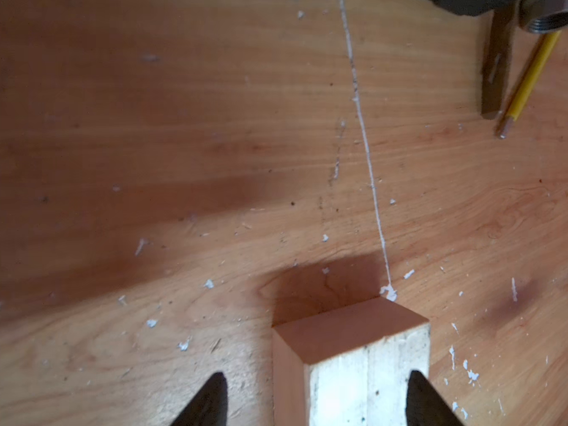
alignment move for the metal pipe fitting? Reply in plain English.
Centering the claw on the metal pipe fitting means moving it 176 mm to the right and 127 mm up.
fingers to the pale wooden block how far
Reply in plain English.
Distance from the fingertips to the pale wooden block: 41 mm.
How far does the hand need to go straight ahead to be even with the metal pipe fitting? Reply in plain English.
Ignoring sideways offset, the metal pipe fitting is ahead of the fingertips along the approach axis by 195 mm.
